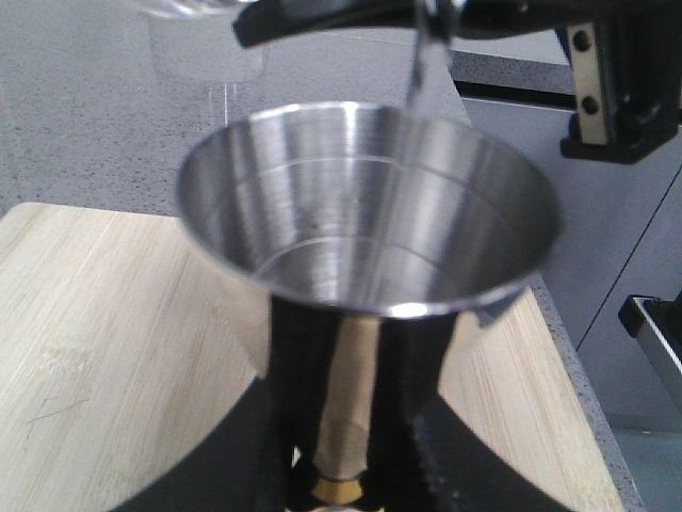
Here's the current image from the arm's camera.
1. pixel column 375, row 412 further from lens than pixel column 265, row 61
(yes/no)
No.
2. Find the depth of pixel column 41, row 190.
0.321 metres.
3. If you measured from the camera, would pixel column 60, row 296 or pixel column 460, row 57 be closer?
Pixel column 60, row 296.
